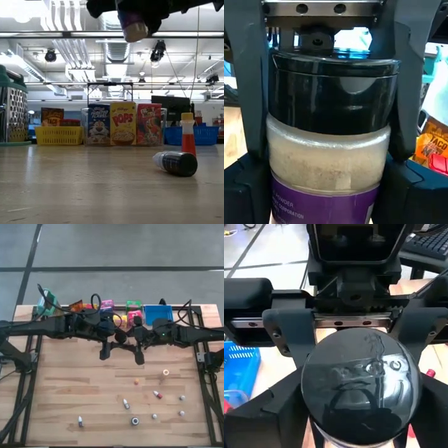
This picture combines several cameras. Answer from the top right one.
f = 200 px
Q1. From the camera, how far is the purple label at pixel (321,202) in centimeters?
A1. 6.5 centimeters

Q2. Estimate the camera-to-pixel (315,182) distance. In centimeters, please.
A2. 6.3 centimeters

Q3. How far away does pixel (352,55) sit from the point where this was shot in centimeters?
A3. 6.2 centimeters

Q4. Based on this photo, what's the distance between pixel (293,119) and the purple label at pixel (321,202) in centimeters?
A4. 2.8 centimeters

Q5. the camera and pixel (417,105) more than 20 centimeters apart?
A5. nope

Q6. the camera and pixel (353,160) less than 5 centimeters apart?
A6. nope

